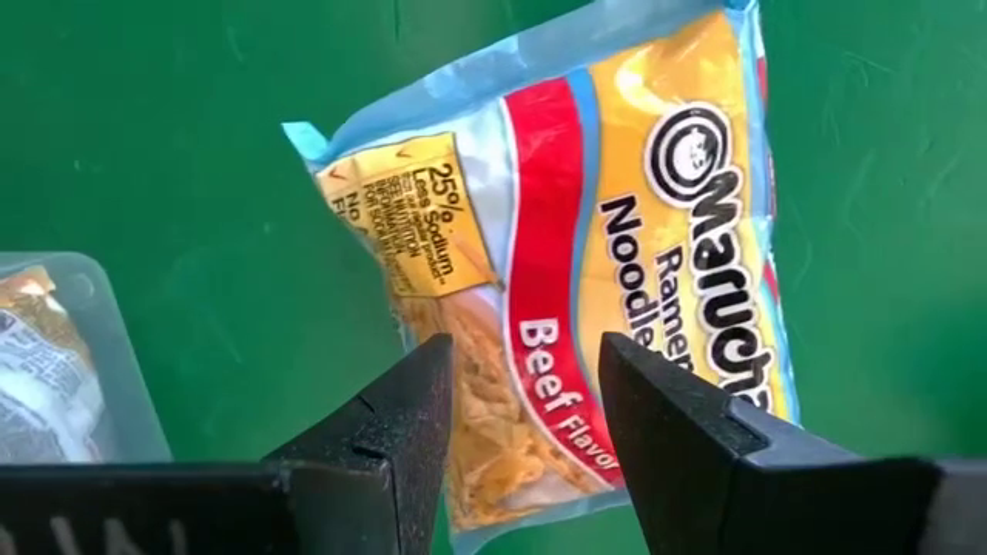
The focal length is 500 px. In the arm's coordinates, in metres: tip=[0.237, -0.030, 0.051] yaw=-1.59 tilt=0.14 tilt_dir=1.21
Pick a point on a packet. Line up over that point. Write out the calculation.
Packet: pixel (546, 184)
Where the gripper would land: (540, 336)
Gap right in the image ≈ 0.000 m
Gap up in the image ≈ 0.036 m
Image right, in the arm's axes = (cos(yaw), sin(yaw)) = (cos(-1.59), sin(-1.59)) = (-0.019, -1.000)
Image up, in the arm's axes = (-sin(yaw), cos(yaw)) = (1.000, -0.019)
Move = gap right × image right + gap up × image up = 0.000 × (-0.019, -1.000) + 0.036 × (1.000, -0.019) = (0.036, -0.001) m
Target = tip + move = (0.237, -0.030) + (0.036, -0.001) = (0.273, -0.031) m
Length of the move = √(0.036² + (-0.001)²) = 0.036 m
Lined up already (within 0.02 m)? 0.036 ≥ 0.02, so no
